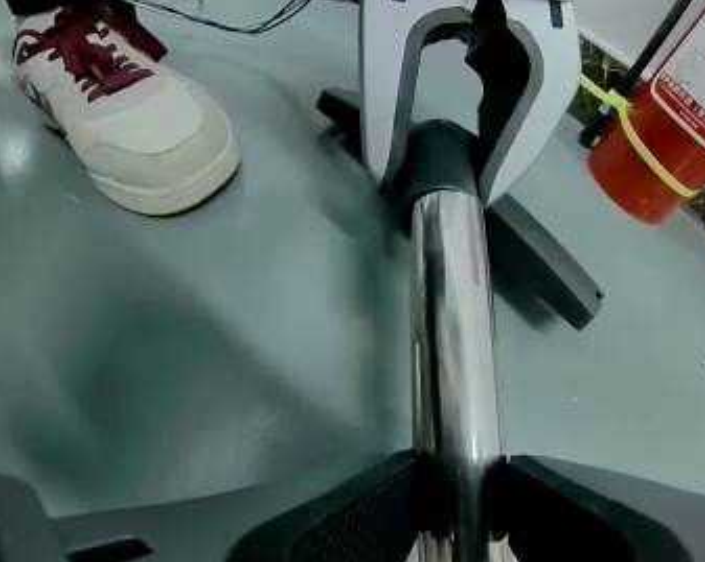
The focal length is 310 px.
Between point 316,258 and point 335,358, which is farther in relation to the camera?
point 316,258

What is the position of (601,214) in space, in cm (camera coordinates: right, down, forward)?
(25.0, -7.5, 25.5)

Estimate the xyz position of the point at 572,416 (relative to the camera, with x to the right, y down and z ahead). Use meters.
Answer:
(0.142, 0.094, 0.166)

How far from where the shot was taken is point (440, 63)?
360mm

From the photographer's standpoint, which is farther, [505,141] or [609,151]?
[609,151]

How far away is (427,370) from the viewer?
102 millimetres

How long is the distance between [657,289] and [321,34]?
50.2 cm

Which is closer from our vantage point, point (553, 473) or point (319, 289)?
point (553, 473)

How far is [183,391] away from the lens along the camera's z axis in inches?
6.89

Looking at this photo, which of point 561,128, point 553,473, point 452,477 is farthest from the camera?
point 561,128

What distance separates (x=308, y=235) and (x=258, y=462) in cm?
14.2

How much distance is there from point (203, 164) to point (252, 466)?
0.186 metres

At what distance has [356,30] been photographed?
1.255ft

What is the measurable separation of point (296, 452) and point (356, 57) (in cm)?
39.8

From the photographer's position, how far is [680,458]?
14.1cm

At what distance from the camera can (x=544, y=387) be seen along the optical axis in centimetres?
17.6

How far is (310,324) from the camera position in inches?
7.68

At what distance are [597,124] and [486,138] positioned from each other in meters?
0.286

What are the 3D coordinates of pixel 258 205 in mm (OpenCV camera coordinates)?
(-68, -53, 234)

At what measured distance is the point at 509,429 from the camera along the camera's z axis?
16.5 cm

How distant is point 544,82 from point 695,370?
299mm

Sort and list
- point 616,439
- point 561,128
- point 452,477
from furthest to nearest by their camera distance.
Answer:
point 561,128 > point 616,439 > point 452,477

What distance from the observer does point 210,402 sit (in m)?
0.173
